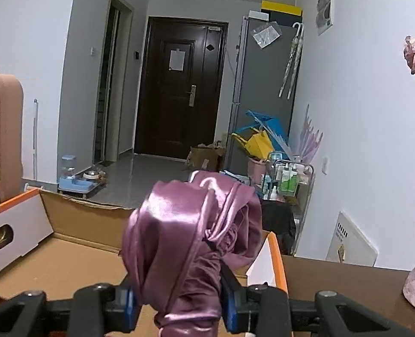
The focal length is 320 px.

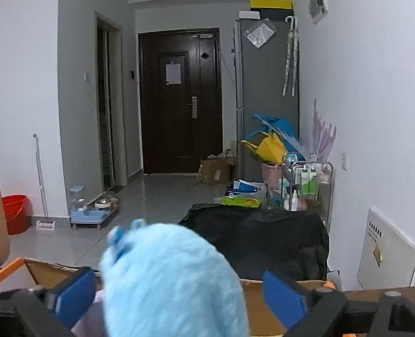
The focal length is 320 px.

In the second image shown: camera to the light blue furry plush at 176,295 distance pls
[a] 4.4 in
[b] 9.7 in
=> a
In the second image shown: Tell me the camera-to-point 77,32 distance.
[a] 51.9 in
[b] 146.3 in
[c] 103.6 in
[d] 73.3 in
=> c
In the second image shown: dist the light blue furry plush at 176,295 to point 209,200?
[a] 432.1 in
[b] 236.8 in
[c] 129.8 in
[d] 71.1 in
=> c
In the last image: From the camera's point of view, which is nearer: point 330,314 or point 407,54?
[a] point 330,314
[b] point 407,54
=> a
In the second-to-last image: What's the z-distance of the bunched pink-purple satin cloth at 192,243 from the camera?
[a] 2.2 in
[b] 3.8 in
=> b
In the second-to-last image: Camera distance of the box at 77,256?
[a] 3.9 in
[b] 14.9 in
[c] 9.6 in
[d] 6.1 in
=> b
